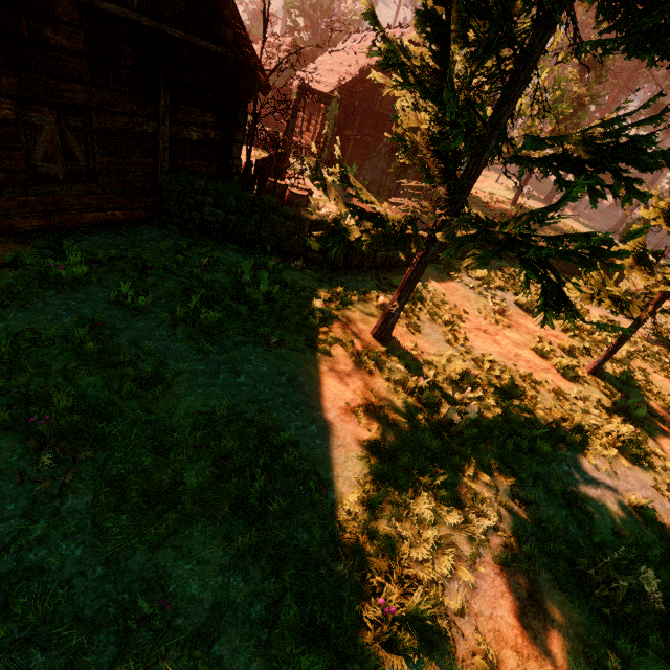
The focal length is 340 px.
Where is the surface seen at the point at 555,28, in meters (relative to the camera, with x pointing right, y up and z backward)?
(2.54, 3.53, -3.86)

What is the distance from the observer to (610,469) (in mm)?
6199

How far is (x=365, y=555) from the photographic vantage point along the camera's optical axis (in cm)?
362

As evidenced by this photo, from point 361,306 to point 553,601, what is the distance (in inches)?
227

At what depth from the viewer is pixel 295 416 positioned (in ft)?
15.4

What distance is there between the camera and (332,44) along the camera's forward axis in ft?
126

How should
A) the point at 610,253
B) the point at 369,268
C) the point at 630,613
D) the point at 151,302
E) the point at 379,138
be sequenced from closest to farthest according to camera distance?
the point at 610,253 < the point at 630,613 < the point at 151,302 < the point at 369,268 < the point at 379,138

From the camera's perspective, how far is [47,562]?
2.72m

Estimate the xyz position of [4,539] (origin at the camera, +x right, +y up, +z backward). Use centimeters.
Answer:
(-272, -168, -275)

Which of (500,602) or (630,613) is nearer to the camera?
(500,602)

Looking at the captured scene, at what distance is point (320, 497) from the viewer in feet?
12.4

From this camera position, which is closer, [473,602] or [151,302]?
[473,602]

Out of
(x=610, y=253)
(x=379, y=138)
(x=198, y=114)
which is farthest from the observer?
(x=379, y=138)

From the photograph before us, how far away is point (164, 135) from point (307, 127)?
19528 mm

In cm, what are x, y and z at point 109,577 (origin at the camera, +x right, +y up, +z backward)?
(-186, -200, -276)

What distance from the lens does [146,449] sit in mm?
3639

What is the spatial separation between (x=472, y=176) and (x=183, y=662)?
6323 millimetres

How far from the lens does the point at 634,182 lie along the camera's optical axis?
14.3 ft

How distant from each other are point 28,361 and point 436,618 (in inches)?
213

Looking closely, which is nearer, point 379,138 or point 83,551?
point 83,551

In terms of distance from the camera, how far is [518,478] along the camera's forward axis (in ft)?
17.3

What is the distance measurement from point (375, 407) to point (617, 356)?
9.10 metres

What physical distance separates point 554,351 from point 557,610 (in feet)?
23.2
